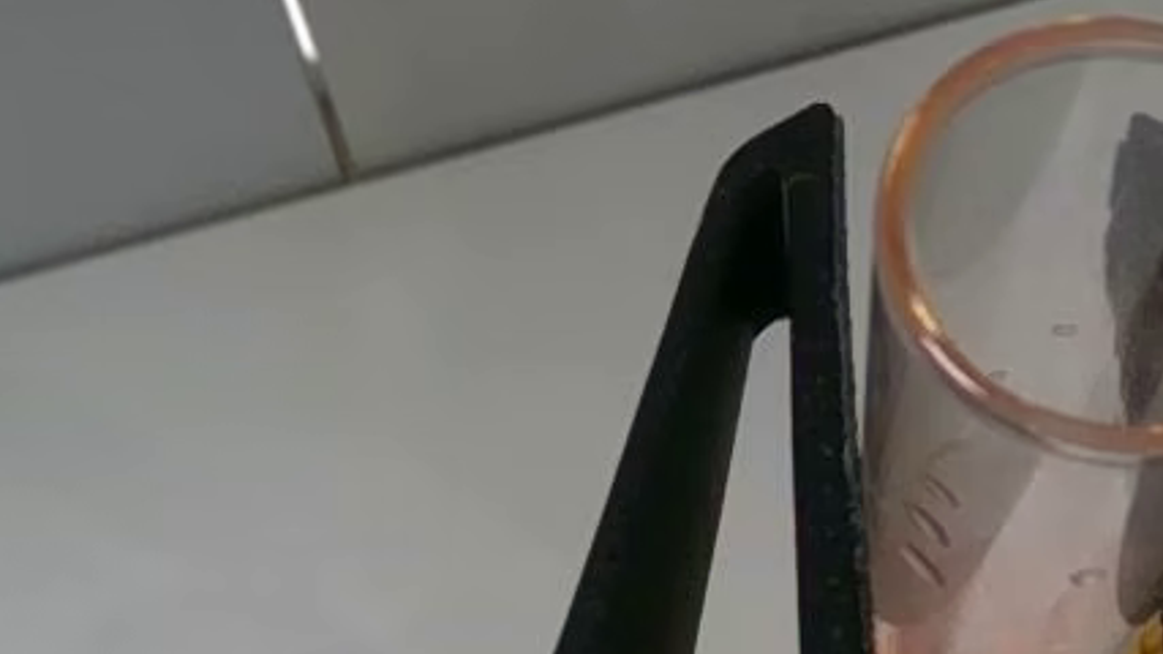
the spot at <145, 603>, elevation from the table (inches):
0.0
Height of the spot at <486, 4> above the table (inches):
2.3
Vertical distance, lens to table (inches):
15.0
